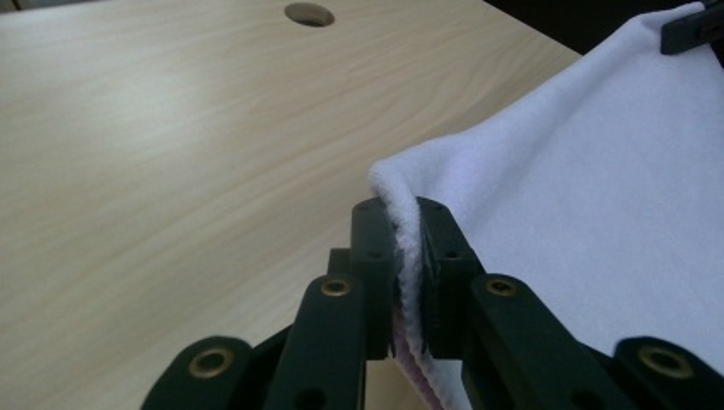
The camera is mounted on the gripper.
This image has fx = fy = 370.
**Quick sanity check: the surface at (84, 29) more than 24 in out from the camera? Answer yes or no.**
No

**So how far away from us is the surface at (236, 327) in this picture?**
6.5 in

**What's the depth of the surface at (531, 363) in this frame?**
2.1 in

**How far is the surface at (200, 70) from me, looking through this camera?**
10.8 in

**Distance of the surface at (437, 282) from the lens?**
3.0 in

**Estimate how far from the lens the surface at (354, 65) is.**
12.7 in

**How far is the surface at (164, 325) from me, looking through this camera?**
6.3 in

